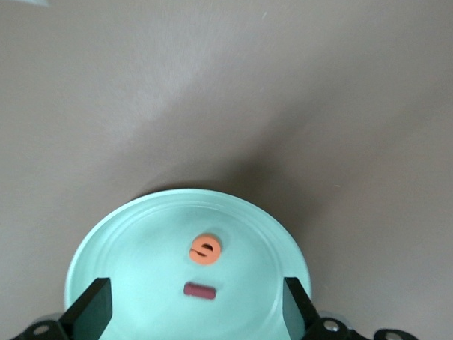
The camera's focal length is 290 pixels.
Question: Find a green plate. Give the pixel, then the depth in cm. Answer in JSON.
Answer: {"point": [108, 245], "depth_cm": 23.5}

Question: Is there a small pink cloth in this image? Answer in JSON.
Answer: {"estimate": false}

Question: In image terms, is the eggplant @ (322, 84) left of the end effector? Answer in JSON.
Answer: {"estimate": null}

